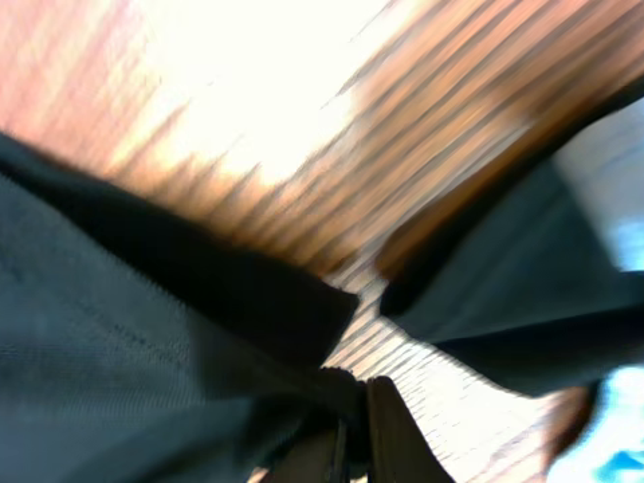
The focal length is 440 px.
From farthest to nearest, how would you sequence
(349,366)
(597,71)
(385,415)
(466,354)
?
(349,366) > (466,354) > (597,71) > (385,415)

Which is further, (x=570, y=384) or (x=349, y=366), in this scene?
(x=349, y=366)

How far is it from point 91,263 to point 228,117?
0.218 feet

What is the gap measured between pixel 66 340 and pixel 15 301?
21 millimetres

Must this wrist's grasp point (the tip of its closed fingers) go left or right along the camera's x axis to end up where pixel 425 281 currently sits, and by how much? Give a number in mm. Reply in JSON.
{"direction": "right", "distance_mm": 23}

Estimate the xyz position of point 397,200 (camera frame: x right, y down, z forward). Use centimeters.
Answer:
(2.3, -1.2, 12.9)

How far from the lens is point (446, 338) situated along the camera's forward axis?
12.9 centimetres

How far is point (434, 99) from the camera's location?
0.116m

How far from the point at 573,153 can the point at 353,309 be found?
79 mm

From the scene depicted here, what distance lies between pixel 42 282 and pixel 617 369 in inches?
7.12

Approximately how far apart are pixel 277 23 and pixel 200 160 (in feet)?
0.147

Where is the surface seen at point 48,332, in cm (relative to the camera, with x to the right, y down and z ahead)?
(-9.2, 3.1, 15.4)

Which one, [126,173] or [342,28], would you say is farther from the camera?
[126,173]

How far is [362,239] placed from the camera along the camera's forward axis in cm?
13.5

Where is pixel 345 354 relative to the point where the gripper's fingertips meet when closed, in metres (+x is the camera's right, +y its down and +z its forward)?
(0.001, 0.005, 0.058)

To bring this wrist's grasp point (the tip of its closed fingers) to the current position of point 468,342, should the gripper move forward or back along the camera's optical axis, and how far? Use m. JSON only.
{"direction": "forward", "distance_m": 0.037}

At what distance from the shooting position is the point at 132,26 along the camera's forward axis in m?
0.122

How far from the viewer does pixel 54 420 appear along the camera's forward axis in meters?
0.160

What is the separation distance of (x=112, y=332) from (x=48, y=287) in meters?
0.025

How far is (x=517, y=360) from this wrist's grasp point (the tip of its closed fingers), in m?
0.059

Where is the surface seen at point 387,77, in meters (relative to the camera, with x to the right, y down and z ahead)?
(0.018, -0.044, 0.116)

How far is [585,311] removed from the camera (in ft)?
0.391

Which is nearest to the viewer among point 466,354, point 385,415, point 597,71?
point 385,415

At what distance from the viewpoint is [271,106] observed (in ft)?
0.407

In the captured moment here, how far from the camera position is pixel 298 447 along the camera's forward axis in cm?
6.3

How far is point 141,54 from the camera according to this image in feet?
0.407
